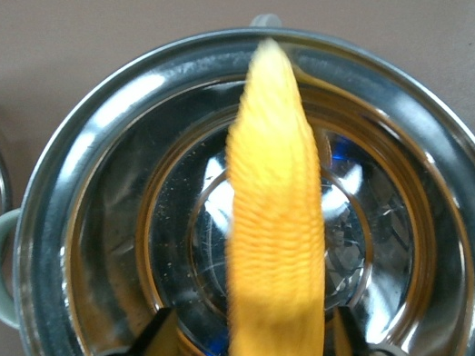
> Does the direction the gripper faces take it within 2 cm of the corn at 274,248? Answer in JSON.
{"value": false}
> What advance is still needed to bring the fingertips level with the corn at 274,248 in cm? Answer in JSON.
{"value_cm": 0.7}
